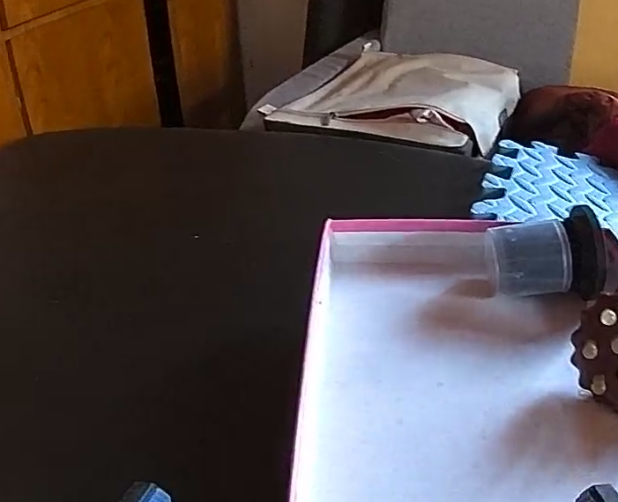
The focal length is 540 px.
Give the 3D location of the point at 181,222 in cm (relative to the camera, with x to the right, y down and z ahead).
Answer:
(-10.9, -2.6, 45.3)

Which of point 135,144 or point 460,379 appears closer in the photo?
point 460,379

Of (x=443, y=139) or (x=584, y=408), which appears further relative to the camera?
(x=443, y=139)

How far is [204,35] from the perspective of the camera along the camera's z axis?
50.58 inches

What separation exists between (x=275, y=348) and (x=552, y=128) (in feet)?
1.938

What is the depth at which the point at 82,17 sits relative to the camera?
0.926 m

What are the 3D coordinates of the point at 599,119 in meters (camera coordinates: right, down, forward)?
(0.357, -0.179, 0.599)

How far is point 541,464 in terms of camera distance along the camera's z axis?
212 mm

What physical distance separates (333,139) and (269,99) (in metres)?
0.241

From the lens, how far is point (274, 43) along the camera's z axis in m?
1.448

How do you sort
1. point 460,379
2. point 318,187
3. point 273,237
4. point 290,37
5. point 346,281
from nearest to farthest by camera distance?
point 460,379 < point 346,281 < point 273,237 < point 318,187 < point 290,37

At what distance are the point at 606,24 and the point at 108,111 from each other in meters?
0.986

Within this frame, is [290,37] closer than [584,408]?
No

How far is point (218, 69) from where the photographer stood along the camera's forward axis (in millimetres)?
1374

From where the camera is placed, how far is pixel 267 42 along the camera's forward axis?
4.768 feet

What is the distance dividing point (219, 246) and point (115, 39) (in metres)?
0.833

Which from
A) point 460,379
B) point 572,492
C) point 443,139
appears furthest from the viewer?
point 443,139

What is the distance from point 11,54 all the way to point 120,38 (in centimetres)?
28.7

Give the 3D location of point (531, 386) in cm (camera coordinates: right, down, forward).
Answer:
(11.2, 6.7, 25.1)

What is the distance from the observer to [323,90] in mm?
788

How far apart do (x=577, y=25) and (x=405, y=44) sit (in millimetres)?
342

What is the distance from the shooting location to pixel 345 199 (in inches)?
17.86

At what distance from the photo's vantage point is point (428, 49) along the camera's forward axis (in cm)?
100.8
